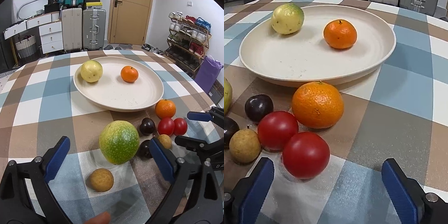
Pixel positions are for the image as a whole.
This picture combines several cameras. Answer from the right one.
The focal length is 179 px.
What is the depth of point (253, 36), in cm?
22.0
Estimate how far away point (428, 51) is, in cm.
21.5
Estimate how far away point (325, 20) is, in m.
0.263
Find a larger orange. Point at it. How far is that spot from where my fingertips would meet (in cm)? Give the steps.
Where the fingertips would meet: at (328, 165), depth ≈ 12.9 cm
Larger orange: at (317, 104), depth ≈ 12.4 cm
Ahead = object depth - fingertip depth = 12.4 - 12.9 = -0.5 cm
Right of the fingertips ≈ -0.8 cm
Down from the fingertips ≈ -4.5 cm
Distance = sqrt(ahead^2 + right^2 + down^2) = sqrt((-0.5)^2 + (-0.8)^2 + (-4.5)^2) = 4.6 cm
